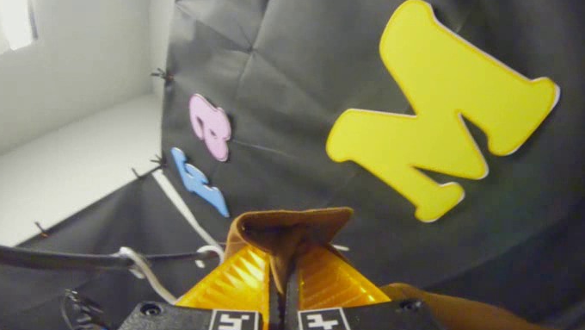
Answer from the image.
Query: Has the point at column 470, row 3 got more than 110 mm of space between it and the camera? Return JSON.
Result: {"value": true}
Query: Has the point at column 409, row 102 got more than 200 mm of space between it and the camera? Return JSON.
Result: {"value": true}
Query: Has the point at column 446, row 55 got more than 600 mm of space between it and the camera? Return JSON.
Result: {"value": false}
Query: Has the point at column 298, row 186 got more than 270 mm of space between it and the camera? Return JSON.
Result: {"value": true}
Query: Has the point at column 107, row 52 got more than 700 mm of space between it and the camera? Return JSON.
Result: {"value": true}
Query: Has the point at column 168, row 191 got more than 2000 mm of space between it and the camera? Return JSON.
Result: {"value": false}
